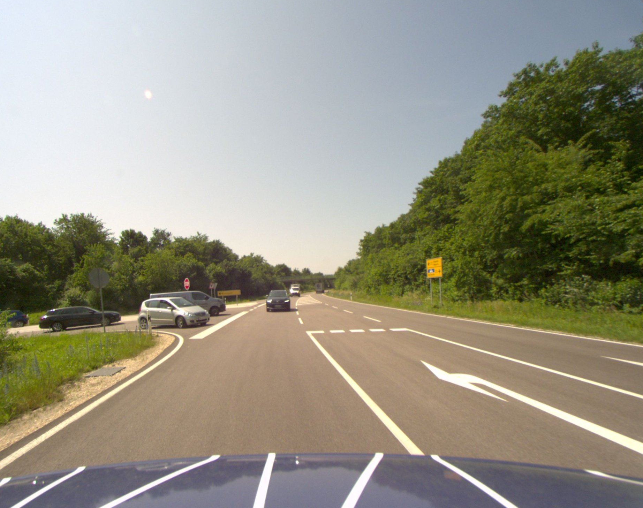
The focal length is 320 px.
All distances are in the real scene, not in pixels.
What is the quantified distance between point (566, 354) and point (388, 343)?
3.97 meters

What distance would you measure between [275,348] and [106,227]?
5651 cm

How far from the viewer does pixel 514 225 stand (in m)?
19.4

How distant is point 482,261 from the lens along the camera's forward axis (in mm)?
24904

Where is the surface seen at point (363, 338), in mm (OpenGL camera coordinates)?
(1304, -2857, -10703)

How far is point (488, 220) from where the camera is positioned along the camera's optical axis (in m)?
24.1

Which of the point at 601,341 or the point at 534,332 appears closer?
the point at 601,341

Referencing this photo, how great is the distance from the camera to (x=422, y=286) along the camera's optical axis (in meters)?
32.0

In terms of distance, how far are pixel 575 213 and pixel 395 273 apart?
24.4 meters

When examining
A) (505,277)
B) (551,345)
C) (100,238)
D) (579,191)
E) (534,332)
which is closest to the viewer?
(551,345)

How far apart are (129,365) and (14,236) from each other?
44619mm

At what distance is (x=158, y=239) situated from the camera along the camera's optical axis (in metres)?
64.7

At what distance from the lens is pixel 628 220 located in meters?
14.3

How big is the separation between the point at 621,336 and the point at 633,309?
599cm

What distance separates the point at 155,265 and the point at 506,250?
1514 inches

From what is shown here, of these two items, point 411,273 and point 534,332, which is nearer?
point 534,332

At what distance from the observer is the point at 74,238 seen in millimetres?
45890

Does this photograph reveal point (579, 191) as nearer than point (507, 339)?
No

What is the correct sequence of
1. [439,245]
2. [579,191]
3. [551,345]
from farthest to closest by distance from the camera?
[439,245]
[579,191]
[551,345]

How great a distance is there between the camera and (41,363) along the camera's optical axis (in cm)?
853

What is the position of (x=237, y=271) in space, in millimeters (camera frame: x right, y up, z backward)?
(-16558, -3313, -59295)

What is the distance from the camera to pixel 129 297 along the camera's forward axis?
3670cm

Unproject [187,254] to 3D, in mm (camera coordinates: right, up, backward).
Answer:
(-25268, -2, -56460)
